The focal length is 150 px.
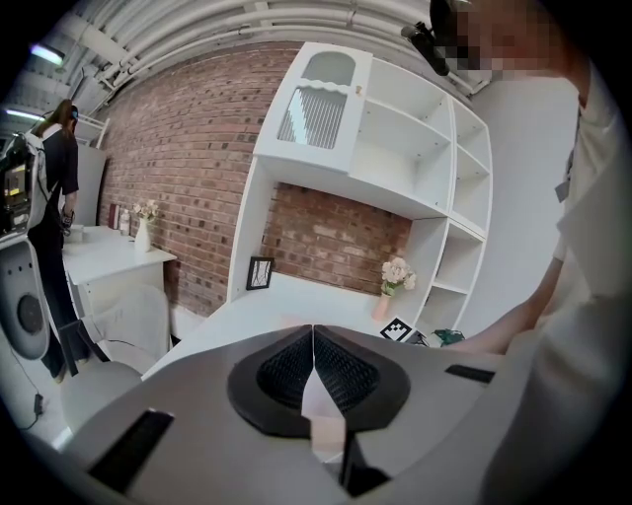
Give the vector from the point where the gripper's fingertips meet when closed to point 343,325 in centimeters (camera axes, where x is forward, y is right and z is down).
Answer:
(42.6, 10.3, 23.0)

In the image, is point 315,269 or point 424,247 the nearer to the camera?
point 424,247

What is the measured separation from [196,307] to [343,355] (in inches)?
44.59

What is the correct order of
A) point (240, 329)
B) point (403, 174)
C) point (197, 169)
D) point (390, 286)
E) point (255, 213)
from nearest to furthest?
point (240, 329)
point (255, 213)
point (390, 286)
point (403, 174)
point (197, 169)

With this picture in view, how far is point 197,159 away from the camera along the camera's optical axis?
2.216ft

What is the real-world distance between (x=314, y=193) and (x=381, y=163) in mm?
367

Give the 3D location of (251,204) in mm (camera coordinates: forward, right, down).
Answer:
(471, -214, -164)

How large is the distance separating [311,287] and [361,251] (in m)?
0.324

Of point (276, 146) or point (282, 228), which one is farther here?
point (282, 228)

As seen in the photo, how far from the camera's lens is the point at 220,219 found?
2.402 feet

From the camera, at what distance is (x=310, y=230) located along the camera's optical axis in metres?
0.746

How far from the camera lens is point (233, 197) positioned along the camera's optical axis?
2.350 feet

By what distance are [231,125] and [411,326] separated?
119.8 centimetres

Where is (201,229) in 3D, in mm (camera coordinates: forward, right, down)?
(737, -649, -136)

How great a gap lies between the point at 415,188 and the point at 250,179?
73.6cm

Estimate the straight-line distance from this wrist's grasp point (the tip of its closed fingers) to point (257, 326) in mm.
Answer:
396

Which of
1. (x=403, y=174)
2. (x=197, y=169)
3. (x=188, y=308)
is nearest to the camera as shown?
(x=403, y=174)

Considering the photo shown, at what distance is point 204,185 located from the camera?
0.702 m

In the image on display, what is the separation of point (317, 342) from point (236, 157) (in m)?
0.936

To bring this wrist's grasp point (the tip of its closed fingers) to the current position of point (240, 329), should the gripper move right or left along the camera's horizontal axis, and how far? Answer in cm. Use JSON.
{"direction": "left", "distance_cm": 22.1}

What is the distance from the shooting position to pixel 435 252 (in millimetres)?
472

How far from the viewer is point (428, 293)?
0.474 metres

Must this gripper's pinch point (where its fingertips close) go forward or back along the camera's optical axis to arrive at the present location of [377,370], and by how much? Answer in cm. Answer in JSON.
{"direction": "back", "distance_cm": 5.8}

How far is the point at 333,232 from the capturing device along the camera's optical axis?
0.749 meters

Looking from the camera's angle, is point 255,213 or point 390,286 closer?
point 255,213

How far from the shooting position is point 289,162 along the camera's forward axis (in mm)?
411

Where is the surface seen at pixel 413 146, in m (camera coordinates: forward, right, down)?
(0.525, 0.455, -0.491)
